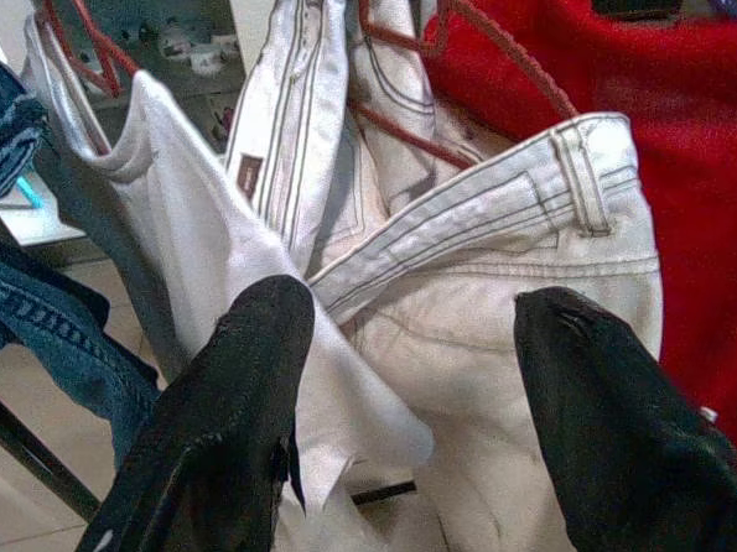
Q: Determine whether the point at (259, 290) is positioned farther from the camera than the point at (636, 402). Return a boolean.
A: True
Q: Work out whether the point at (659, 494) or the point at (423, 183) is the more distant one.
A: The point at (423, 183).
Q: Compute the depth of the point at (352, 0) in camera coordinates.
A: 30.1 centimetres.
